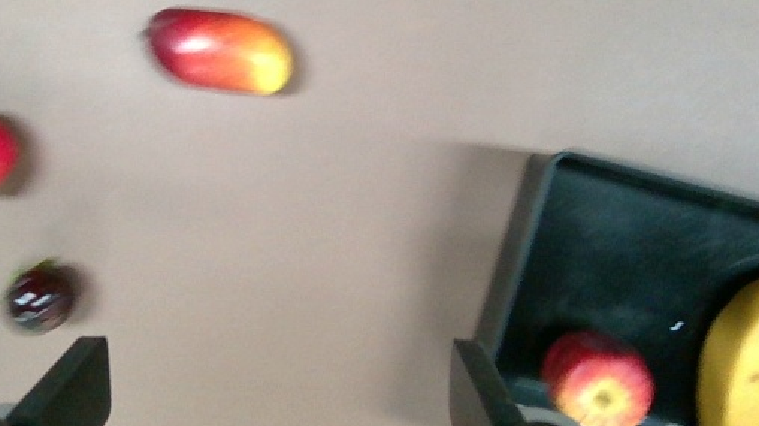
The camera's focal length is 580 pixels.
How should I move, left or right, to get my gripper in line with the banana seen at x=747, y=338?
right
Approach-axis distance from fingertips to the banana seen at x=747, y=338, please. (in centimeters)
24.5
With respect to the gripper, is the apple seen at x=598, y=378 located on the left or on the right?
right
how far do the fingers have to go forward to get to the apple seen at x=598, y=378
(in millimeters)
242
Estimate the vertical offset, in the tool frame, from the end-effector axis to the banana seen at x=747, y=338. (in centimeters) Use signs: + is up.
-9.6
